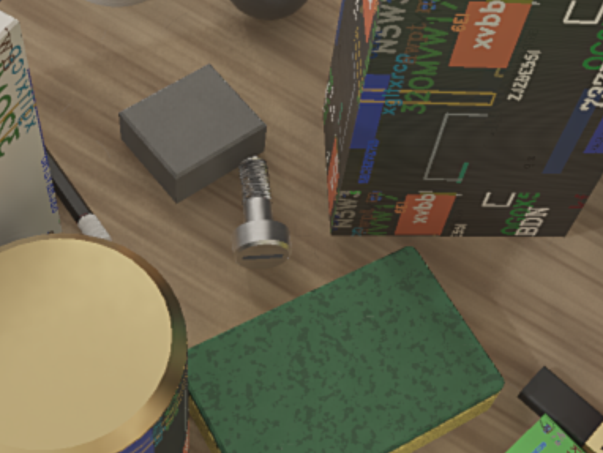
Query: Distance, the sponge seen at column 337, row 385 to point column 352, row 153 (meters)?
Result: 0.083 metres
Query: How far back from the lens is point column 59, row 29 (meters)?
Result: 0.481 metres
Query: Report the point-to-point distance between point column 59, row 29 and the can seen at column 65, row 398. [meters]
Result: 0.253 metres
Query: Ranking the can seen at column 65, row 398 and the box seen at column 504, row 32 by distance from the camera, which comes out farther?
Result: the box
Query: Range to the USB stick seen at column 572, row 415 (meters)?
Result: 0.400 metres
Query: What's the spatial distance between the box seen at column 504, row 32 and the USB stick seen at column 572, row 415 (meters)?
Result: 0.153 metres
